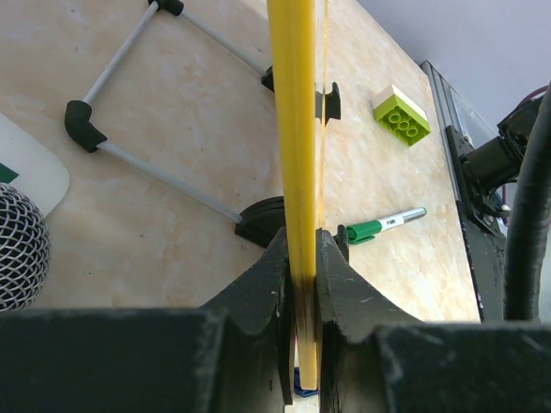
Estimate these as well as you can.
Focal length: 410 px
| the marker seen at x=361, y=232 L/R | Right. |
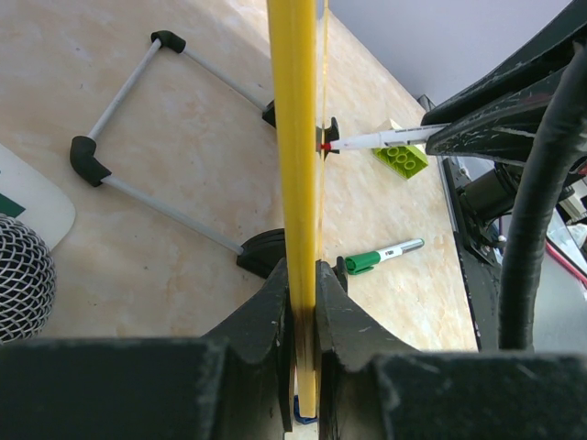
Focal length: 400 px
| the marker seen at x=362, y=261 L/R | Right. |
